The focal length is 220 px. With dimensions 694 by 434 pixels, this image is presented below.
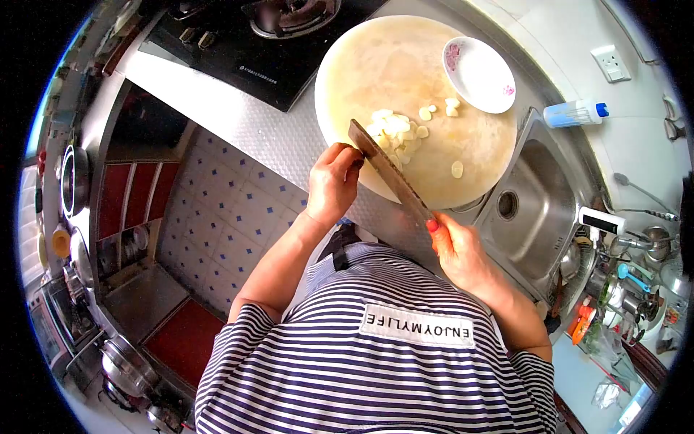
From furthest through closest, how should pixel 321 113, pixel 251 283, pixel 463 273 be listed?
pixel 321 113
pixel 251 283
pixel 463 273

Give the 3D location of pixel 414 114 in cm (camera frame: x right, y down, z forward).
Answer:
(9.9, -19.9, 35.3)

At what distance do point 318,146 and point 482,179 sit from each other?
324 millimetres

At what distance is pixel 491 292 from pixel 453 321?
7.1 centimetres

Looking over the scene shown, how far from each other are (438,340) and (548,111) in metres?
0.66

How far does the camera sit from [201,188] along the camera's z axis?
1.19 m

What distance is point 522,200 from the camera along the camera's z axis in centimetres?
70.9

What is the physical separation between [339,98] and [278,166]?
0.17m

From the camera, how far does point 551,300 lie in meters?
0.52

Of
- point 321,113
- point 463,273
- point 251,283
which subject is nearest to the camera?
point 463,273

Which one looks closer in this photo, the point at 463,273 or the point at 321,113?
the point at 463,273

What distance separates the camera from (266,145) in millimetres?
381

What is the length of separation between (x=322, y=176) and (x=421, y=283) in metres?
0.20

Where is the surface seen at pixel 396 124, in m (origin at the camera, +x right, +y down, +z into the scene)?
(0.063, -0.170, 0.340)

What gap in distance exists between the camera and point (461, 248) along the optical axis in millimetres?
256

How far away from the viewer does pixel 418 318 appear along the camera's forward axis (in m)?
0.23

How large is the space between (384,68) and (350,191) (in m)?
0.25

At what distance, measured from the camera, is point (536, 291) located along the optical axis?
49.9cm

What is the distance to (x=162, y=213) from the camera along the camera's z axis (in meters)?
1.20

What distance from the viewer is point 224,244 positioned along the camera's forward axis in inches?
51.16

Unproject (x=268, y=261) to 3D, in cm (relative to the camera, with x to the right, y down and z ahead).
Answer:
(-13.3, 5.2, 30.8)

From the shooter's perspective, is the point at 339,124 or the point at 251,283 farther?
the point at 339,124
